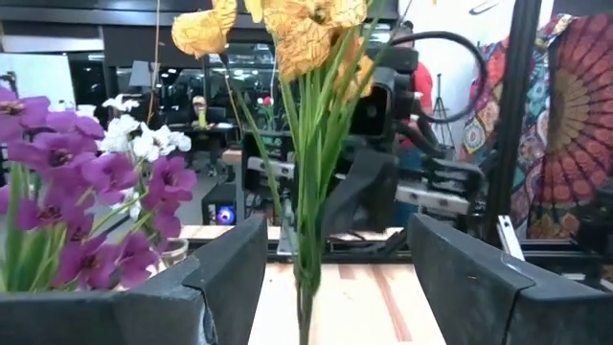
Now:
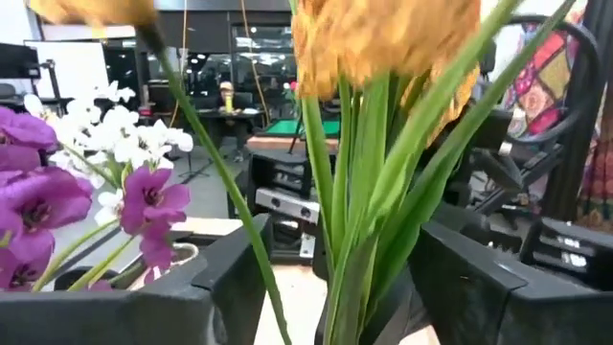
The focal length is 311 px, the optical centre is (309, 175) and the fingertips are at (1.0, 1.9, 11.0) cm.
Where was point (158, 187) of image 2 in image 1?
[173, 172]
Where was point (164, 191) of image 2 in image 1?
[177, 175]
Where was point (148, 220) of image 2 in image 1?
[163, 200]
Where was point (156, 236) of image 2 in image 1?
[169, 212]
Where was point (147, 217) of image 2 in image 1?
[164, 195]
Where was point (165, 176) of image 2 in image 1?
[178, 164]
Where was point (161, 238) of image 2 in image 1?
[172, 214]
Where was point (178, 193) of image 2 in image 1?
[187, 177]
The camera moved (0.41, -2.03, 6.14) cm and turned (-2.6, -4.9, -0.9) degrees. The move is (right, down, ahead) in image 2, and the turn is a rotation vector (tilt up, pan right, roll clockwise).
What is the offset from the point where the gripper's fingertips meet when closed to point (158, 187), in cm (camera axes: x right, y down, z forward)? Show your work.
Match in image 1: (173, 172)
Lens distortion: small
With the camera's turn undone = (173, 172) rotated by (2.6, 4.9, 0.9) degrees = (204, 156)
Shift in x = 204 - 158 = 46 px
Pixels from centre = 204 - 309 = -105 px
Depth = (focal length * move right - pixels from centre * move ahead) / shift = (311 * 0.41 - (-105) * 6.14) / 46 = (127.51 - (-644.7)) / 46 = 772.21 / 46 = 16.8 cm
Right of the camera = (x - centre x) * depth / focal length = (158 - 309) * 16.8 / 311 = -8.2 cm
Down from the camera = (y - centre y) * depth / focal length = (187 - 175) * 16.8 / 311 = 0.6 cm
Offset = (right, down, depth) - fingertips = (-8.2, 0.6, 16.8) - (1.0, 1.9, 11.0) = (-9.2, -1.3, 5.8) cm
Would the fingertips close on that exact spot? no
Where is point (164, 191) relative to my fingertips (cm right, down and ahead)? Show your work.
Match in image 1: (177, 175)
Lens distortion: small
With the camera's turn undone = (177, 175) rotated by (2.6, 4.9, 0.9) degrees = (207, 159)
Shift in x = 207 - 164 = 43 px
Pixels from centre = 207 - 309 = -102 px
Depth = (focal length * move right - pixels from centre * move ahead) / shift = (311 * 0.41 - (-102) * 6.14) / 43 = (127.51 - (-626.28)) / 43 = 753.79 / 43 = 17.5 cm
Right of the camera = (x - centre x) * depth / focal length = (164 - 309) * 17.5 / 311 = -8.2 cm
Down from the camera = (y - centre y) * depth / focal length = (191 - 175) * 17.5 / 311 = 0.9 cm
Offset = (right, down, depth) - fingertips = (-8.2, 0.9, 17.5) - (1.0, 1.9, 11.0) = (-9.2, -1.0, 6.5) cm
Would the fingertips close on that exact spot? no
